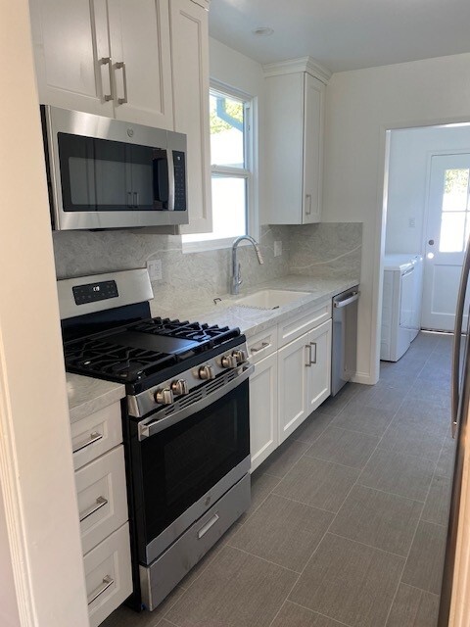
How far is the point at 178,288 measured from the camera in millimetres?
2688

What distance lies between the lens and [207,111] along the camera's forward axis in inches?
90.3

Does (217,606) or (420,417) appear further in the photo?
(420,417)

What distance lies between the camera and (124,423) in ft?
5.11

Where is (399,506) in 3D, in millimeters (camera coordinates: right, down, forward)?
(820, 961, 2348)

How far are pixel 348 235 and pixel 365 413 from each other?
1407mm

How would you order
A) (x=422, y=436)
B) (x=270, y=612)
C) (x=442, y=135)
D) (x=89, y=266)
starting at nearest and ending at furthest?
(x=270, y=612) → (x=89, y=266) → (x=422, y=436) → (x=442, y=135)

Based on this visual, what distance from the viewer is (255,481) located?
258 cm

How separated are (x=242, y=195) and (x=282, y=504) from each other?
2119 mm

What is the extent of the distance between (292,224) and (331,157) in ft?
1.99

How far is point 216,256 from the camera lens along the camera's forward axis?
9.88 feet

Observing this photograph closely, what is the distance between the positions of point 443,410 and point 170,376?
2.53 meters

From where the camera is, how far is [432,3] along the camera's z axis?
94.5 inches

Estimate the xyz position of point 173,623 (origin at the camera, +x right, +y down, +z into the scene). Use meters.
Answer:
(-0.22, 1.11, 1.69)

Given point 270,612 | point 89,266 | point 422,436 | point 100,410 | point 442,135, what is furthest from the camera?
point 442,135

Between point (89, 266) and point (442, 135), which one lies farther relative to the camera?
point (442, 135)

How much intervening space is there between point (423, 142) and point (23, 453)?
17.9 feet

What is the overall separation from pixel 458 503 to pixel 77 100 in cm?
164

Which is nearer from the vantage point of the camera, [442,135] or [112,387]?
[112,387]

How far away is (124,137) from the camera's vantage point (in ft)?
5.82

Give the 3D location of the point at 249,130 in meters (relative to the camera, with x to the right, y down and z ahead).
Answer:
(0.10, -1.32, 3.41)

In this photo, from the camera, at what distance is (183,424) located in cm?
174

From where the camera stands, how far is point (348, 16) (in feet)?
8.33
